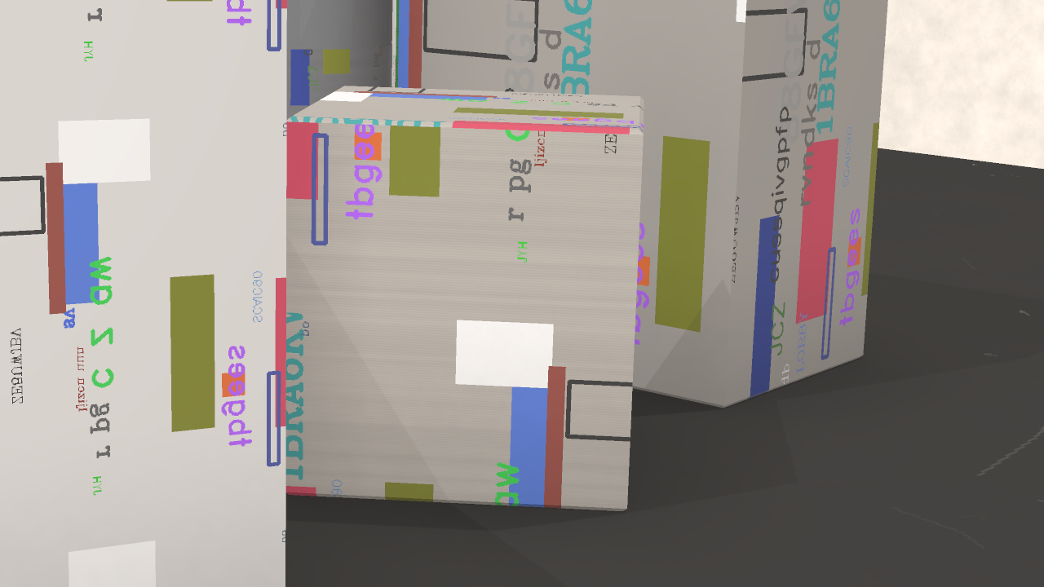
Prompt: Is the box @ (462, 296) or is the surface at (780, 155) the farther one from the camera?
Response: The surface at (780, 155).

Prompt: Is the surface at (660, 160) or is the surface at (262, 258) the farther one from the camera?
Response: The surface at (660, 160).

Prompt: Is the surface at (711, 400) or is the surface at (875, 192) the farther one from the camera?
Response: The surface at (875, 192).

Prompt: Please report the distance between the lens and the surface at (449, 14).
Response: Approx. 17.6 inches.

Prompt: Tell me the distance between the camera and the surface at (773, 112).
Response: Approx. 16.2 inches.

Prompt: If you measured straight from the box @ (462, 296) to the surface at (780, 155) with a ruler, what would you get?
Response: Approx. 4.4 inches.

